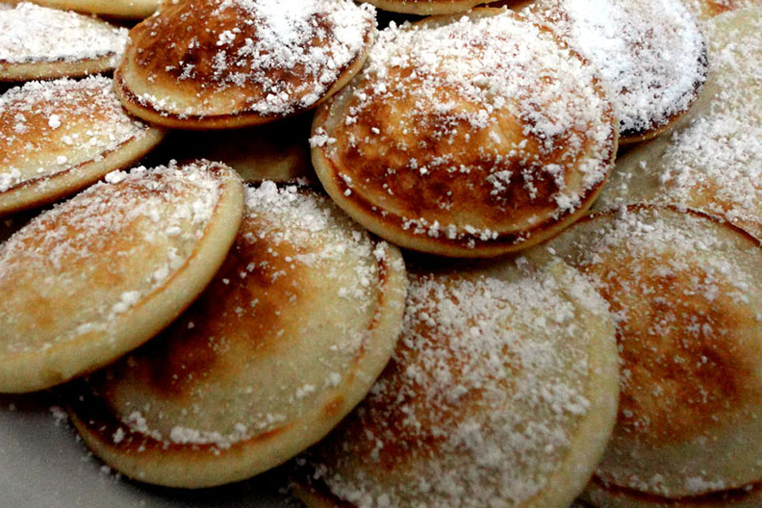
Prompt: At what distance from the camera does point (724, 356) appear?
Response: 11.1 centimeters.

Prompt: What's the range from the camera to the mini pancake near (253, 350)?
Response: 10.6 centimeters.

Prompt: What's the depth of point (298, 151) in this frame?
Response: 13.4 centimeters.

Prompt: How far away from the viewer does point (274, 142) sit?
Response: 13.5 centimeters.

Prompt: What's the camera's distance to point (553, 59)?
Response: 13.0 centimeters.

